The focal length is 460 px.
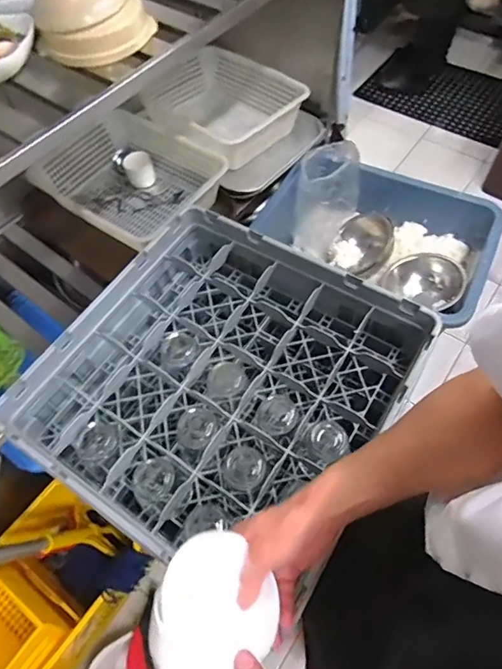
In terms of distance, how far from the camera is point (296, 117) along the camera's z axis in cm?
120.8

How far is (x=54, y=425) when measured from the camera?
773mm

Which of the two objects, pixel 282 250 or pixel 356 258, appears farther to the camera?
pixel 356 258

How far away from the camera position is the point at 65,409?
79.9 centimetres

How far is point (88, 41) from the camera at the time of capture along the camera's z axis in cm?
66.6

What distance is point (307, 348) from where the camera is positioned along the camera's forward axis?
815 millimetres

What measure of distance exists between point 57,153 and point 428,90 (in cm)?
185.1

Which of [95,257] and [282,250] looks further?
[95,257]

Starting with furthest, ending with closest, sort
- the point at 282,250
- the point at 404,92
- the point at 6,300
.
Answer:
1. the point at 404,92
2. the point at 6,300
3. the point at 282,250

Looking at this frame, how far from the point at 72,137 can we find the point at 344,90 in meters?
0.788

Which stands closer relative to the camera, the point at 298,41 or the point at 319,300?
the point at 319,300

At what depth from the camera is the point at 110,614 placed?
3.662 ft

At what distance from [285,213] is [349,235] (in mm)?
183

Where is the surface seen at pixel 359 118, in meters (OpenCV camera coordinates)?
(0.543, -1.080, 2.246)

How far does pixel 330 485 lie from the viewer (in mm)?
437

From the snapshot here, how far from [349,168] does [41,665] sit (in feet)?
4.284

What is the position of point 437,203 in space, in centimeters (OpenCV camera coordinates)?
(46.6, -32.8, 113.3)

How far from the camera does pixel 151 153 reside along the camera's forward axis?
3.708 feet

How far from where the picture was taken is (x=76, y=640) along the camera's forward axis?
1.058 m

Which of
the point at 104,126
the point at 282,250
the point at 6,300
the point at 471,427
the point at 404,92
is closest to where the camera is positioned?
the point at 471,427

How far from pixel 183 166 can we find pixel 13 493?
0.876 metres

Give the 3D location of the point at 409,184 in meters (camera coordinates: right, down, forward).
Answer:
(0.401, -0.381, 1.145)

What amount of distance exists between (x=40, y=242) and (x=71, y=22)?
0.545 meters
